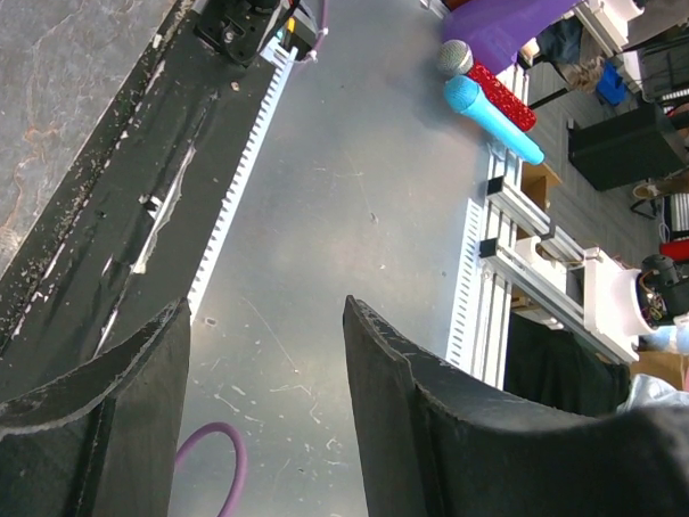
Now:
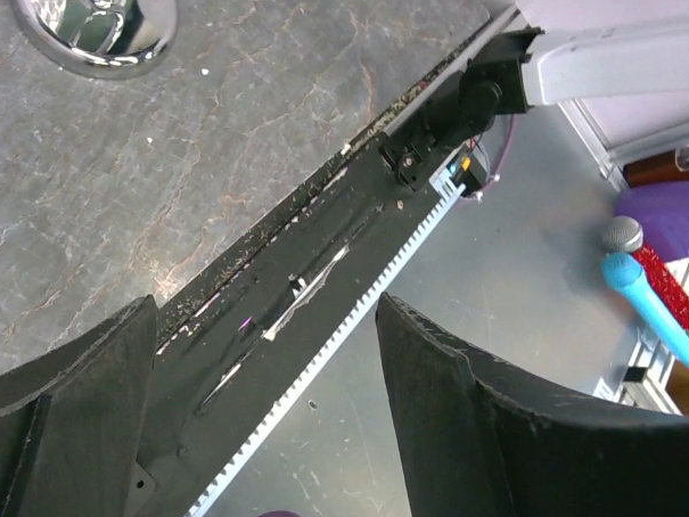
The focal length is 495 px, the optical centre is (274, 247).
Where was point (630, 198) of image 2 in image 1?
[452, 21]
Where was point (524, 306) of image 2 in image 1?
[387, 155]
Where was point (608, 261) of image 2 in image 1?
[449, 87]
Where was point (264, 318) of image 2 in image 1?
[127, 252]
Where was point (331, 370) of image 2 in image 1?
[219, 280]
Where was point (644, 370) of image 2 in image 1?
[501, 179]
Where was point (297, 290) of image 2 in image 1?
[154, 211]
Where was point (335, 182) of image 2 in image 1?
[156, 81]
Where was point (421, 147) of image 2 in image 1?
[238, 17]
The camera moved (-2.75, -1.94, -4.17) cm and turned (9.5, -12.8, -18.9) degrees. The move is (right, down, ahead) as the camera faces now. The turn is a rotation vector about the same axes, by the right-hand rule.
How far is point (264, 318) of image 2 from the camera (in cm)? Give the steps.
In image 1: (127, 252)
Lens distortion: small
Corrected for the turn = (127, 252) rotated by (-9.5, 12.8, 18.9) degrees = (232, 303)
Shift in x = 232 - 264 = -32 px
Pixels from centre = 232 - 274 = -42 px
Depth = (focal length × move right - pixels from centre × move ahead) / shift = (495 × (-2.75) - (-42) × (-4.17)) / (-32) = (-1361.25 - 175.14) / (-32) = -1536.39 / (-32) = 48.0 cm
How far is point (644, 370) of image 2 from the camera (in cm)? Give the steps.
In image 1: (501, 179)
Lens distortion: small
Corrected for the turn = (501, 179) rotated by (-9.5, 12.8, 18.9) degrees = (650, 365)
Shift in x = 650 - 644 = 6 px, too small to triangulate
Depth ≈ 69.4 cm
